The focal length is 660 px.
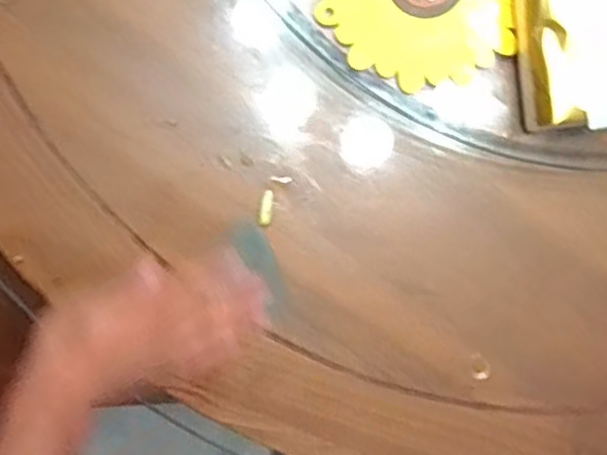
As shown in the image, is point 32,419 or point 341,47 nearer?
point 32,419

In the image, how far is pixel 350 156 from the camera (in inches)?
23.04

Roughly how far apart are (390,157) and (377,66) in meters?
0.088

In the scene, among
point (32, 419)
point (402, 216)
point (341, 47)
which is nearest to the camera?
point (32, 419)

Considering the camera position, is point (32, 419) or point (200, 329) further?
point (200, 329)

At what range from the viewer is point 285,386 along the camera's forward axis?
0.602m

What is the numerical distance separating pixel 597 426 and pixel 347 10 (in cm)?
44.7

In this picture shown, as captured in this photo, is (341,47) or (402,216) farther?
(402,216)

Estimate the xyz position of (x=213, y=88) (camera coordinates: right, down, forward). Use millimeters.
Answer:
(-77, -122, 570)

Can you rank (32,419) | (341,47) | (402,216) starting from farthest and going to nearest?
(402,216)
(341,47)
(32,419)

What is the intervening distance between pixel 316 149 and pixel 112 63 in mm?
191

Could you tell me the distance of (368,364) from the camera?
0.610 metres

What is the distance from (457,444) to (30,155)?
18.14 inches

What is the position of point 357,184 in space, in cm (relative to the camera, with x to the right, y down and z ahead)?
(5.0, -4.0, 59.1)

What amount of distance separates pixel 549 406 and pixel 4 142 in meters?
0.543

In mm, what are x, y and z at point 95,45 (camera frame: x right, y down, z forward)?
(-179, -158, 569)

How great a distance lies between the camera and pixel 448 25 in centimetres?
53.8

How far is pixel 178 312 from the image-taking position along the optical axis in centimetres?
55.5

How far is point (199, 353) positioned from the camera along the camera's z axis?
0.573 meters

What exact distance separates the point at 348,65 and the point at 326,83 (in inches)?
1.08

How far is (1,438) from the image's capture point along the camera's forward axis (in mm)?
461

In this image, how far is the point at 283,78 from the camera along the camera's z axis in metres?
0.564

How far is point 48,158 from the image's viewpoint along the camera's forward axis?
0.579 m
